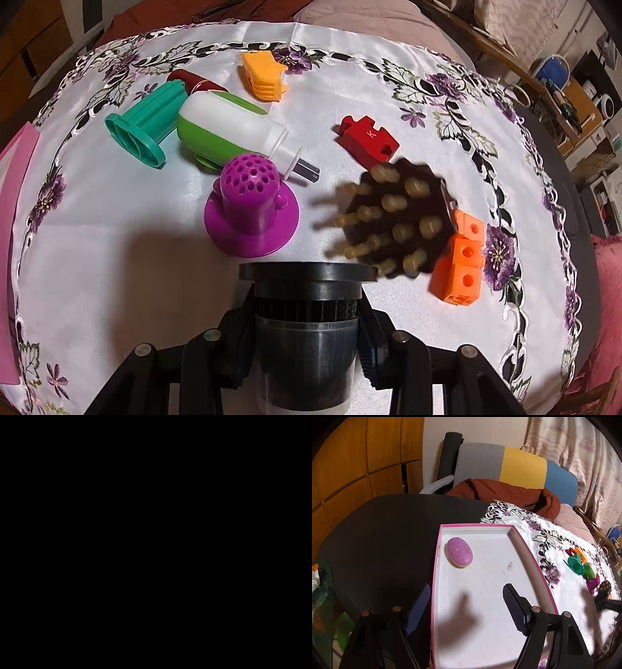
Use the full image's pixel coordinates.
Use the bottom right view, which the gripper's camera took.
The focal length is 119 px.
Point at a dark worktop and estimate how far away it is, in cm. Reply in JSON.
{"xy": [389, 533], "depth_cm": 29.1}
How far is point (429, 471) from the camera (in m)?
1.13
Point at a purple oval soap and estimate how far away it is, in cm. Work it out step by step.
Position in the image: (460, 551)
Edge pixels: (449, 557), (469, 547)
Size in pixels = √((469 − 449)² + (557 − 547)²) = 22 px
Real size ≈ 4.4 cm
Depth = focal length × real size ÷ size in pixels = 119 × 4.4 ÷ 22 = 23.8 cm
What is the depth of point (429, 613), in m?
0.17
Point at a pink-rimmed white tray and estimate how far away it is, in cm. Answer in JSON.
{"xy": [531, 552], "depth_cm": 22.7}
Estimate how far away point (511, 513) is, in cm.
40.8
